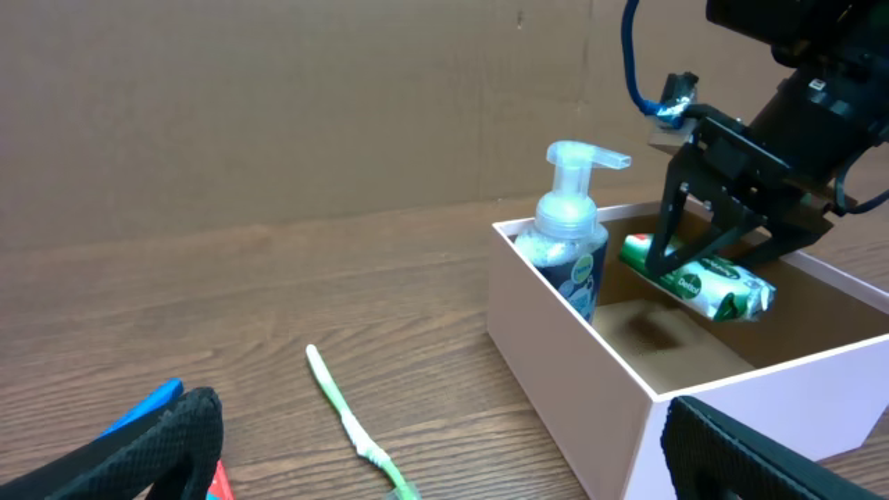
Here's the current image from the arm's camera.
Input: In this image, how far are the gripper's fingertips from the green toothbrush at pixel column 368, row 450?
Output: ~8.2 inches
